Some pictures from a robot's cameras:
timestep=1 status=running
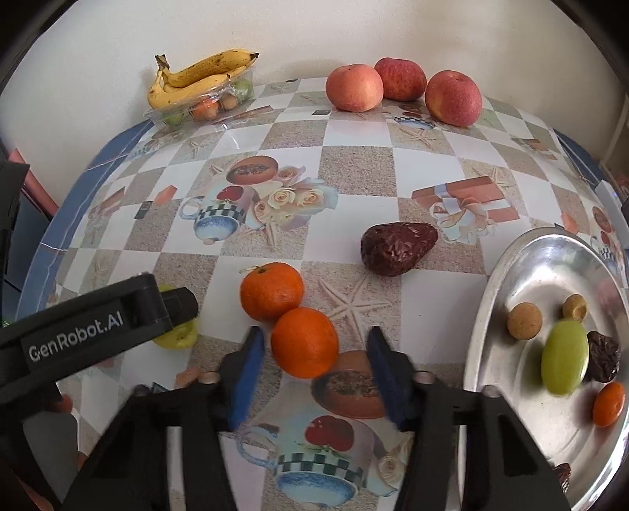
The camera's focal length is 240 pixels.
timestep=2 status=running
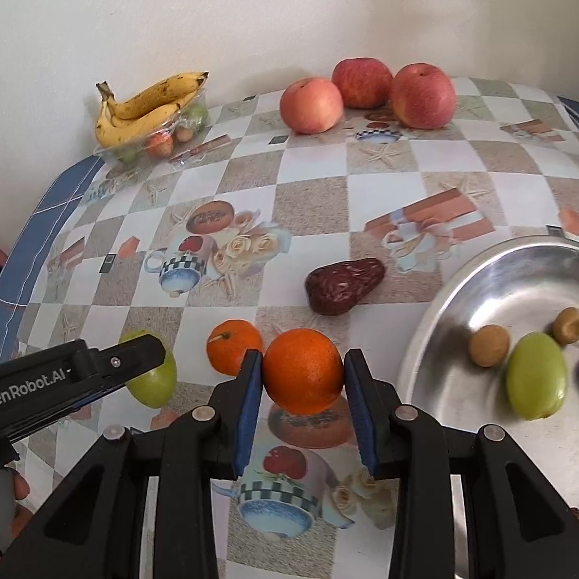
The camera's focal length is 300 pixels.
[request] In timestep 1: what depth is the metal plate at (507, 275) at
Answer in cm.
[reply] 10.9 cm
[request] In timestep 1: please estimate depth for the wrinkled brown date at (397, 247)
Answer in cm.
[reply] 12.8 cm
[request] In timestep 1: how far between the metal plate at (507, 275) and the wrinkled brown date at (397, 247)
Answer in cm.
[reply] 7.3 cm
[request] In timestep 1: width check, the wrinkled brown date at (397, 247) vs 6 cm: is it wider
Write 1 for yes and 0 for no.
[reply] 0
